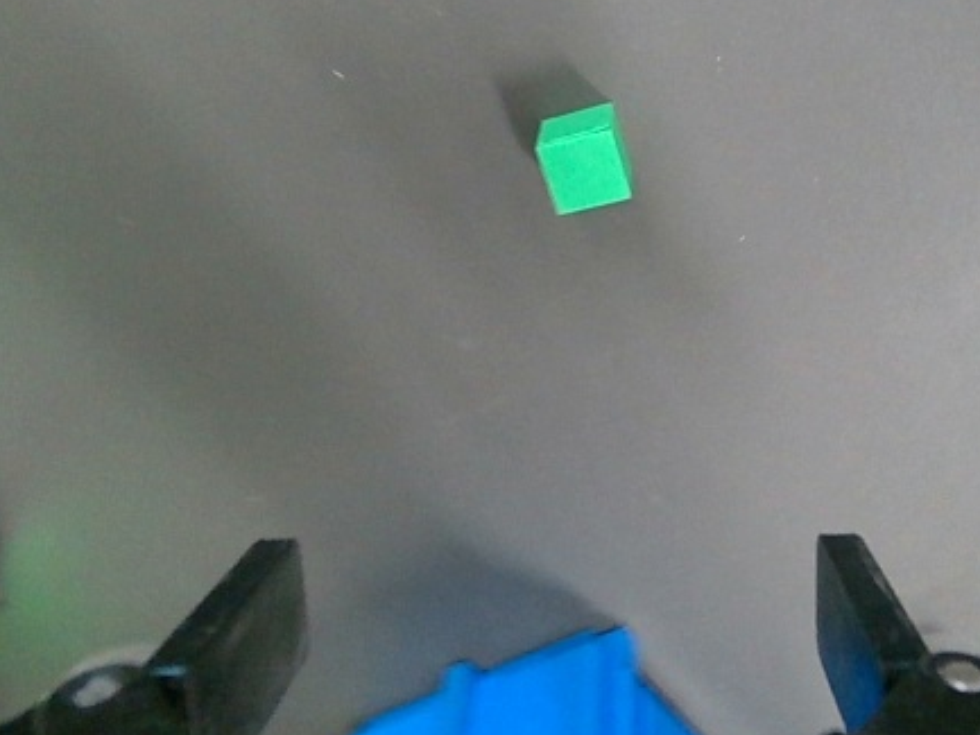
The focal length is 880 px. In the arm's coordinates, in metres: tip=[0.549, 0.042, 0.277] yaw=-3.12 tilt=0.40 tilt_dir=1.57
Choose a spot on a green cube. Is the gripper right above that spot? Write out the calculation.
Green cube: pixel (582, 159)
Spot straight below the gripper: (597, 124)
Error right in the picture ≈ -0.006 m
Error up in the picture ≈ -0.015 m
Picture right, in the arm's axes = (cos(yaw), sin(yaw)) = (cos(-3.12), sin(-3.12)) = (-1.000, -0.022)
Picture up, in the arm's axes = (-sin(yaw), cos(yaw)) = (0.022, -1.000)
Move = error right × picture right + error up × picture up = -0.006 × (-1.000, -0.022) + (-0.015) × (0.022, -1.000) = (0.006, 0.015) m
Target = tip + move = (0.549, 0.042) + (0.006, 0.015) = (0.555, 0.057) m
Length of the move = √(0.006² + 0.015²) = 0.016 m
Lined up (within 0.02 m)? 0.016 < 0.02, so yes
